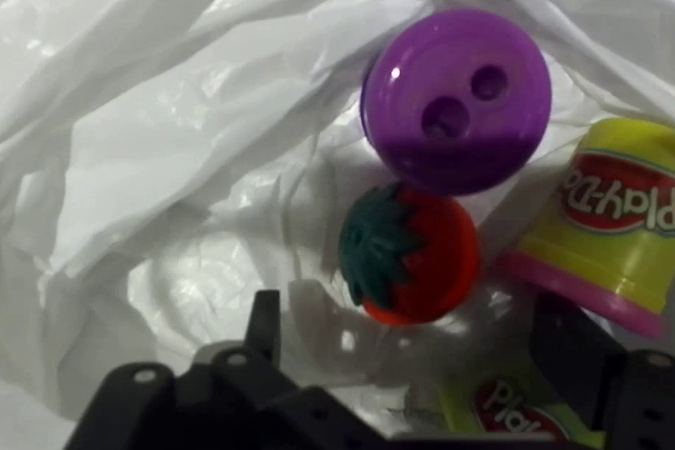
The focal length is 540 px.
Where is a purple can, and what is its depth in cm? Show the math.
Position in the image: (455, 106)
Opposite edges: (381, 157), (537, 46)
Span in pixels = √((537 − 381)² + (157 − 46)²) = 191 px
Actual span ≈ 4.4 cm
Depth = focal length × actual span / span in pixels = 540 × 4.4 / 191 = 12.4 cm
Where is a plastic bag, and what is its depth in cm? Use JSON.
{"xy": [131, 162], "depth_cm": 16.0}
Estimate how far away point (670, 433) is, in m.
0.088
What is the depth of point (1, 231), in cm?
15.8
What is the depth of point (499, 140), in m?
0.133
